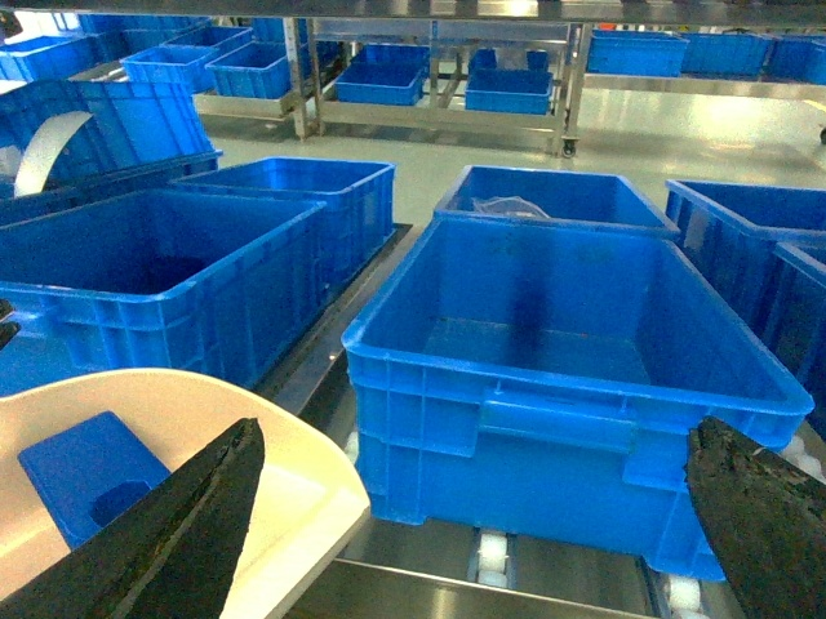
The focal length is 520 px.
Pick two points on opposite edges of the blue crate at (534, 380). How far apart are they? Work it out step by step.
True span: about 30.9 cm
Edge pixels: (344, 345), (795, 430)
Span in pixels = sqrt((795 - 344)^2 + (430 - 345)^2) = 459 px
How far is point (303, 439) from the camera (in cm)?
31.7
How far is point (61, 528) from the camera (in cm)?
26.3
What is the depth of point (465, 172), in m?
1.04
